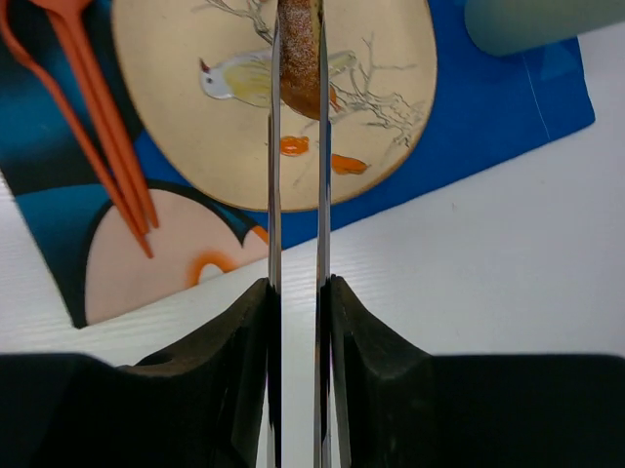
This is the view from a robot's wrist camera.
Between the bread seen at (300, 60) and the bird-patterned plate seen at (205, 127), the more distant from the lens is the bird-patterned plate.
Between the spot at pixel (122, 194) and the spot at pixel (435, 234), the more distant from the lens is the spot at pixel (435, 234).
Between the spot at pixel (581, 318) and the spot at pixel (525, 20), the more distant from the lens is the spot at pixel (581, 318).
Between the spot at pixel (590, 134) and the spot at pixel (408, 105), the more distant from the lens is the spot at pixel (590, 134).
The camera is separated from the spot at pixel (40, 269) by 246 millimeters.
